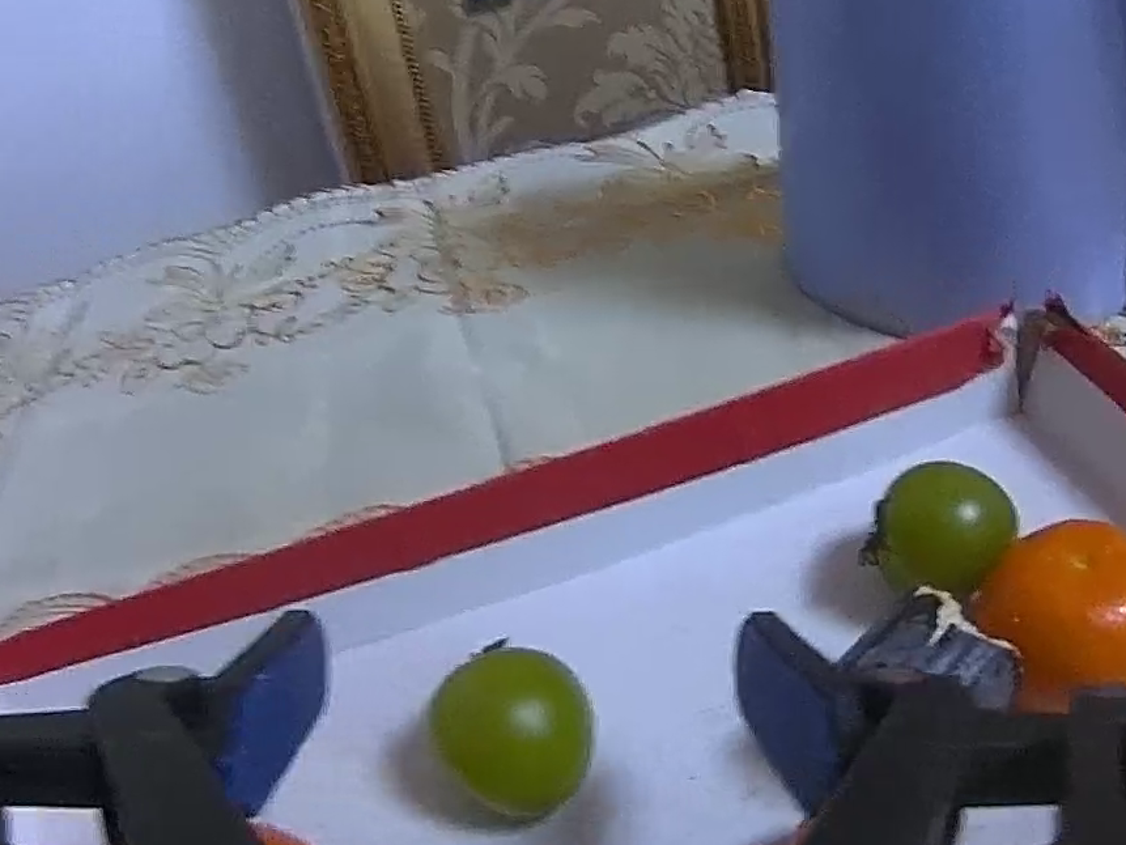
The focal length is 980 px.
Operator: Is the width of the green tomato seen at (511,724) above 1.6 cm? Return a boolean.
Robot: True
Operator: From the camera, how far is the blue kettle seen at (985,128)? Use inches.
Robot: 10.6 in.
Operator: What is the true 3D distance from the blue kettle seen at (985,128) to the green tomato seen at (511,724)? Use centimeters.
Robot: 22.1 cm.
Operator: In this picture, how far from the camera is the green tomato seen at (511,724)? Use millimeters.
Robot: 184 mm.
